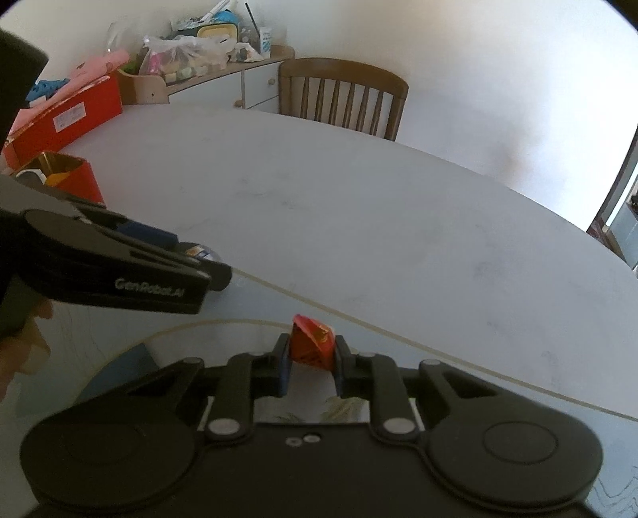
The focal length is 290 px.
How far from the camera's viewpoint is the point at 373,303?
202mm

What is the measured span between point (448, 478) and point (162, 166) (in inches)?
15.38

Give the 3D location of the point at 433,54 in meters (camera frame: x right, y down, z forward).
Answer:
(0.384, -0.690, 0.697)

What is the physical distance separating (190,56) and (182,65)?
3.5 centimetres

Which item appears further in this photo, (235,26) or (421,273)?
(235,26)

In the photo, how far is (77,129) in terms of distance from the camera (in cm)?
41.7

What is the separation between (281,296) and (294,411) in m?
0.080

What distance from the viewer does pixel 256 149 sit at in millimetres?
348

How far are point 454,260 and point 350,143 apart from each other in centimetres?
22.4

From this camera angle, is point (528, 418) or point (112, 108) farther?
point (112, 108)

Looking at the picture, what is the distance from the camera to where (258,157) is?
33.3 cm

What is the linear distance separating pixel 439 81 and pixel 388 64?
178 millimetres

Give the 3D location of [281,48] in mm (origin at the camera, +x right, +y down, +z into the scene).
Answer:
(-113, -805, 845)

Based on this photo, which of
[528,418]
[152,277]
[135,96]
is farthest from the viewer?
[135,96]

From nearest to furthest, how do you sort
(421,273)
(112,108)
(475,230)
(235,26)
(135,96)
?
(421,273)
(475,230)
(112,108)
(135,96)
(235,26)

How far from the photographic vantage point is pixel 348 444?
0.052 m

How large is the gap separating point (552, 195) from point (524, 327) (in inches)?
38.74

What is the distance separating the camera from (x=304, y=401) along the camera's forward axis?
0.506ft

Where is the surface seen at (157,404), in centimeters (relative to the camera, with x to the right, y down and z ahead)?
(-3.8, 3.2, 6.0)

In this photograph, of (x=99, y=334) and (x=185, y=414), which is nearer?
(x=185, y=414)

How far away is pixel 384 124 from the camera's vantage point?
0.866 meters

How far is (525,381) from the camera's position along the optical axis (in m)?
0.160

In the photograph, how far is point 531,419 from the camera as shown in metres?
0.049
